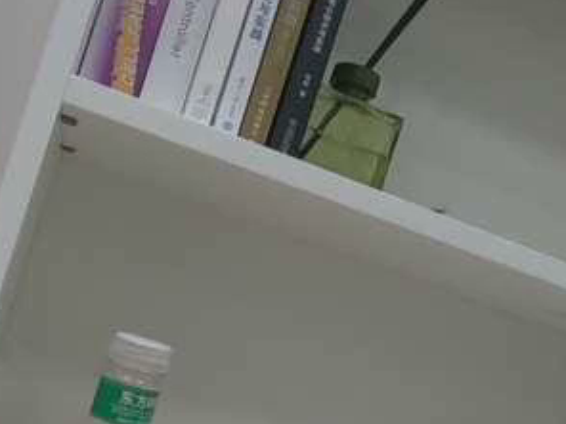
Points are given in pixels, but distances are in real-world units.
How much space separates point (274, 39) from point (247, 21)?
2.2 cm

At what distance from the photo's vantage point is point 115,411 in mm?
471

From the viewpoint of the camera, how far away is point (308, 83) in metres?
0.554

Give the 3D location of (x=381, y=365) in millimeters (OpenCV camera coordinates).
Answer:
(100, 158, 760)

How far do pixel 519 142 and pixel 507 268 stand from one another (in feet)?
1.024

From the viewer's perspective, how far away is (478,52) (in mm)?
809

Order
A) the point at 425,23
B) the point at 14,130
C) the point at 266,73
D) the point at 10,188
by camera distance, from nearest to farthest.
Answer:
the point at 10,188 → the point at 266,73 → the point at 14,130 → the point at 425,23

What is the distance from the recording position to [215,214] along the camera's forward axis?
719mm

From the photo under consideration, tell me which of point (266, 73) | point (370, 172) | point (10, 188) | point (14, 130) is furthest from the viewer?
point (14, 130)

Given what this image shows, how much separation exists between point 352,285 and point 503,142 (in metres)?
0.228

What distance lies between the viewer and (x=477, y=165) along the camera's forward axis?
2.637 ft

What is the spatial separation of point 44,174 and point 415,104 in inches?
15.96

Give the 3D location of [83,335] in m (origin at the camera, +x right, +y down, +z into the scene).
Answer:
(-0.183, 0.113, 0.680)

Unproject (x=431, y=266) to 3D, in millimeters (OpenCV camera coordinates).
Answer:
(128, 48, 653)

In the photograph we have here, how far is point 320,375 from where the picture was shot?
29.17 inches

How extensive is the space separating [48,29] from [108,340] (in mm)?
286

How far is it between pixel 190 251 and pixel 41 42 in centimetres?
22.9

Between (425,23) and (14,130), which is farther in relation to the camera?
(425,23)

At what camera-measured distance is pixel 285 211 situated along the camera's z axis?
601mm

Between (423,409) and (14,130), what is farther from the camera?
(423,409)

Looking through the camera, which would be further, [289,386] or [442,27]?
[442,27]

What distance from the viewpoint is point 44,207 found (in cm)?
67.4

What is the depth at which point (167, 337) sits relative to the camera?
701 mm
